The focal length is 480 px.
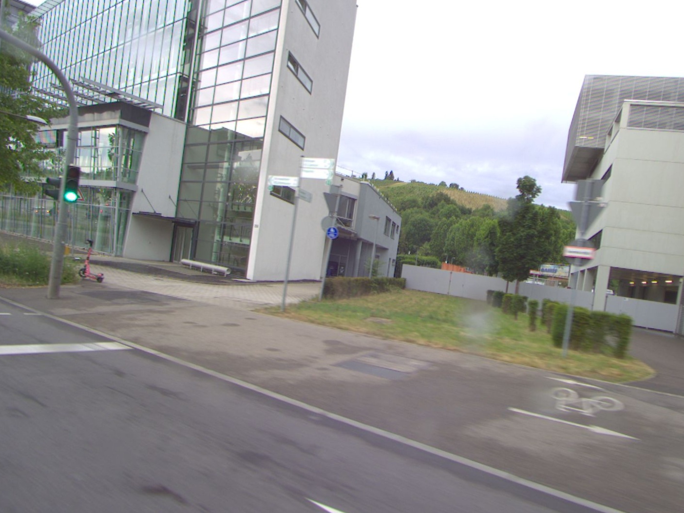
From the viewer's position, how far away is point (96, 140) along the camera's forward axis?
3255 cm

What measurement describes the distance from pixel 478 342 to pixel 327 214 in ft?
91.9

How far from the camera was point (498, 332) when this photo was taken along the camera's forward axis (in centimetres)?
1435

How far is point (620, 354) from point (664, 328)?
95.9ft

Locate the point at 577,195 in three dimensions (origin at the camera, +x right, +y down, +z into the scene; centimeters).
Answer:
(512, -128, 1007)

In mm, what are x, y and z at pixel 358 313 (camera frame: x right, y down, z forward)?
(511, 1688, 14586)

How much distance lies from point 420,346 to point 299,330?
2631 millimetres

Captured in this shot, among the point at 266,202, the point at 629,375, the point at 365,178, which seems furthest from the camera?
the point at 365,178

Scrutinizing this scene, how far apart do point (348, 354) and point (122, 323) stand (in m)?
4.47

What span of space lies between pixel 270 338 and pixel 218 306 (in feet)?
13.7

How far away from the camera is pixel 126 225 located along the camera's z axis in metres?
31.9

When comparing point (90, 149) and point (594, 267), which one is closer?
point (90, 149)

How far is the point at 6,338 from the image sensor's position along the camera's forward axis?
7327mm

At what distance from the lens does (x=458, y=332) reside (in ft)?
41.9

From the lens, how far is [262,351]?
821 centimetres

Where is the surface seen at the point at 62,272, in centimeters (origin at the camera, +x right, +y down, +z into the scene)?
(-651, 37, 1199)

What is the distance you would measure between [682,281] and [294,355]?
37496 mm

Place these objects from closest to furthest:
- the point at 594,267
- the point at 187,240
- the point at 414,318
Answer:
the point at 414,318
the point at 187,240
the point at 594,267

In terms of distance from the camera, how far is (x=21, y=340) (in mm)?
7370

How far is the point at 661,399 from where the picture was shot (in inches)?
273

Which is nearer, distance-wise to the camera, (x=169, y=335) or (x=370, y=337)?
(x=169, y=335)

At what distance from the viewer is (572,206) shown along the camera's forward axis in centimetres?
1008

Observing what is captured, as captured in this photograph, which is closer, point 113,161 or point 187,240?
point 113,161
